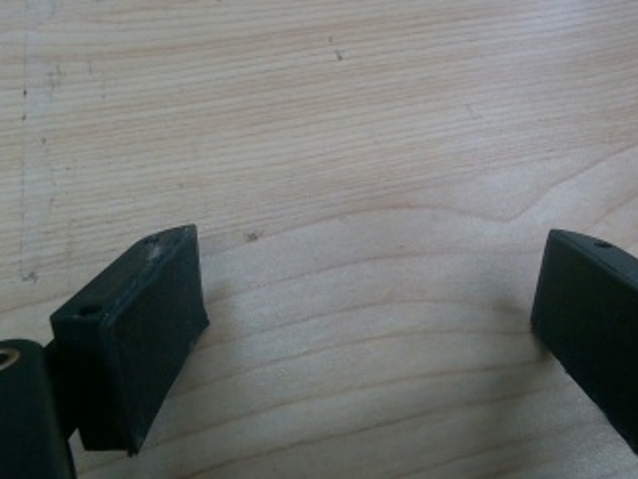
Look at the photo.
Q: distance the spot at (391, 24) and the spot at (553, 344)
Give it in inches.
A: 4.6in.
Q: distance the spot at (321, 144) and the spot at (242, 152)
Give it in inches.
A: 0.9in.
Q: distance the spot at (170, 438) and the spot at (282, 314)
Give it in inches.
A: 1.4in.
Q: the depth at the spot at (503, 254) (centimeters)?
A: 11.0cm.
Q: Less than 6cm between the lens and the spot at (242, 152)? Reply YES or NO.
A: NO.
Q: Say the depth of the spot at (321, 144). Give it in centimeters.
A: 12.7cm.
